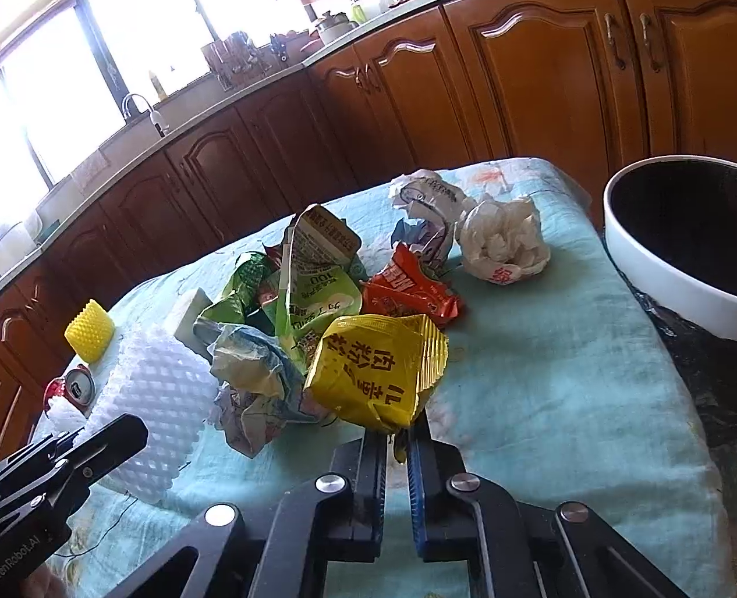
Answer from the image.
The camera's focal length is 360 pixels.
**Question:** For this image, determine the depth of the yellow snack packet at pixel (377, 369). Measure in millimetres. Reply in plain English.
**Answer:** The range from the camera to the yellow snack packet at pixel (377, 369) is 106 millimetres.

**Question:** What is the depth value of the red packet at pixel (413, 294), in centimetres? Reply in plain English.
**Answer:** Looking through the camera, the red packet at pixel (413, 294) is about 20.1 centimetres away.

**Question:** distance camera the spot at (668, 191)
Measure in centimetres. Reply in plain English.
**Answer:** The spot at (668, 191) is at a depth of 22.3 centimetres.

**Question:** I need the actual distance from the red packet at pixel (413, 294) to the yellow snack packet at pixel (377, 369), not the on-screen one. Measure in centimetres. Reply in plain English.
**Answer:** A straight line from the red packet at pixel (413, 294) to the yellow snack packet at pixel (377, 369) would be 10.1 centimetres long.

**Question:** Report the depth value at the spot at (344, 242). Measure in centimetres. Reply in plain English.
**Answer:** The range from the camera to the spot at (344, 242) is 25.4 centimetres.

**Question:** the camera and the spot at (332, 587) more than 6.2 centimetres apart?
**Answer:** Yes.

